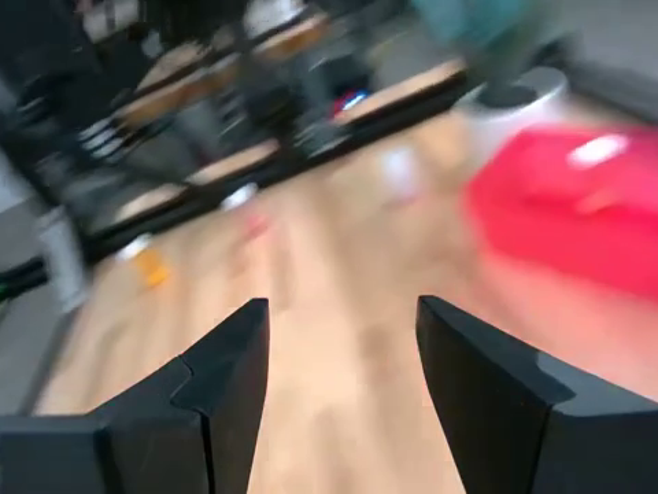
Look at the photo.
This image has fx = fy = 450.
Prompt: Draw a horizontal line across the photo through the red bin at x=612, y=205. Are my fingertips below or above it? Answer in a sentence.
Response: The fingertips appear below the red bin at x=612, y=205 in the photo.

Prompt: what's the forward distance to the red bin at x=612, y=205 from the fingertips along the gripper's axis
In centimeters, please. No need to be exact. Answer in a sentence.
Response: The red bin at x=612, y=205 is 30 cm ahead.

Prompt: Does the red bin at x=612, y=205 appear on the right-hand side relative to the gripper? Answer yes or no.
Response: Yes.

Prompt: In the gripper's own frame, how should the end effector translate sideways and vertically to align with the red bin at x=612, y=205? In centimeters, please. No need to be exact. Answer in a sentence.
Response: Move 26 cm right and 5 cm down.

